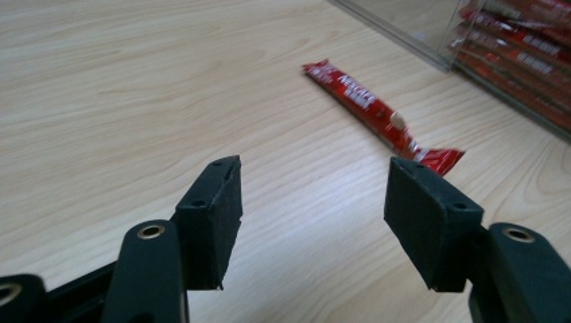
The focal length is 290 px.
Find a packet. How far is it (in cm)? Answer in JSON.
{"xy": [380, 113], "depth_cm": 19.7}
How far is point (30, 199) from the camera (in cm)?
16.2
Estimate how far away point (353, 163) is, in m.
0.187
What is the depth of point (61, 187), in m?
0.168
